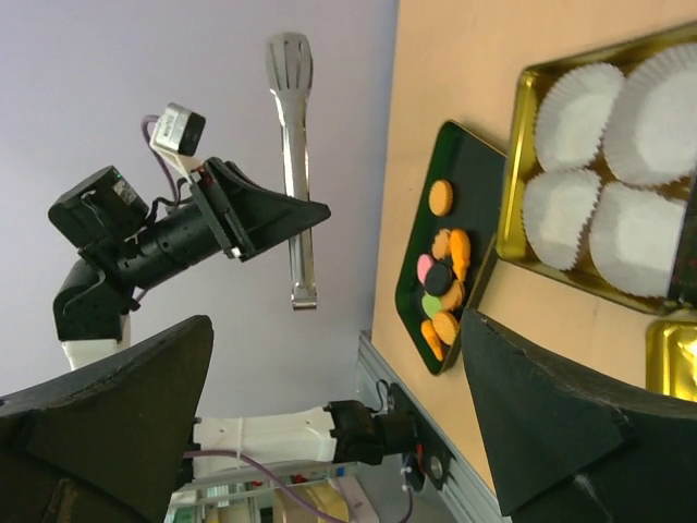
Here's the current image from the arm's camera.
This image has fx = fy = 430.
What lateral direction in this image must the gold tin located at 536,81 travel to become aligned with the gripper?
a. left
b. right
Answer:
a. left
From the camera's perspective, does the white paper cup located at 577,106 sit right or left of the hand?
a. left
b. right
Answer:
b. right
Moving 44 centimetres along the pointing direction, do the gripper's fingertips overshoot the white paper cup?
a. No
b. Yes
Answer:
b. Yes
